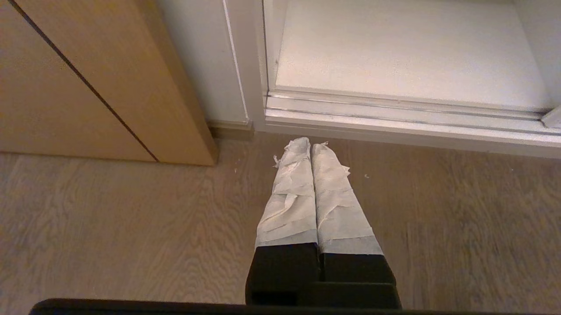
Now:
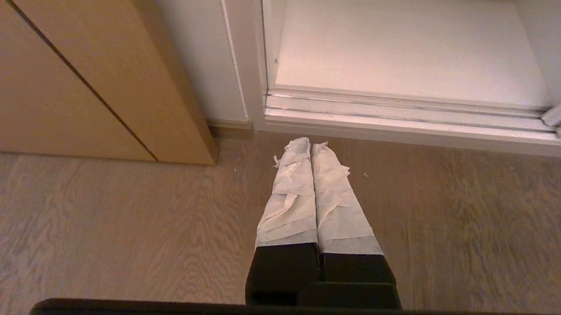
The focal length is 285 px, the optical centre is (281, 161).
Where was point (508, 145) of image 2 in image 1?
[508, 147]
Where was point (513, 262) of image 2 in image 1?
[512, 263]
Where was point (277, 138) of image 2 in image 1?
[277, 139]
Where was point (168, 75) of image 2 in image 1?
[169, 76]
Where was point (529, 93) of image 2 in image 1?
[530, 95]
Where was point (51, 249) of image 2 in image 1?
[51, 249]
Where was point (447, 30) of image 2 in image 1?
[447, 32]
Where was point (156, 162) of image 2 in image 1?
[156, 162]
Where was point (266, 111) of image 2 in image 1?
[267, 112]
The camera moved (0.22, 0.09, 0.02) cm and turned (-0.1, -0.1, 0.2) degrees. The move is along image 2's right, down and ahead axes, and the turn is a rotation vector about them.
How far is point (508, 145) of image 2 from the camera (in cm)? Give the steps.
Same point in image 1: (508, 147)
Lens distortion: small
With the camera's turn undone = (508, 147) rotated by (0.1, 0.1, -0.2) degrees = (509, 146)
Shift in x = 509 - 508 = 1 px, too small to triangulate
Depth by eye ≈ 76.1 cm
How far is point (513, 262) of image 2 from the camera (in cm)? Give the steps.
Same point in image 1: (512, 263)
Lens distortion: small
With the camera's turn undone = (512, 263) rotated by (0.1, 0.1, -0.2) degrees = (513, 262)
Shift in x = 513 - 513 = 0 px, too small to triangulate
Depth by eye ≈ 66.1 cm
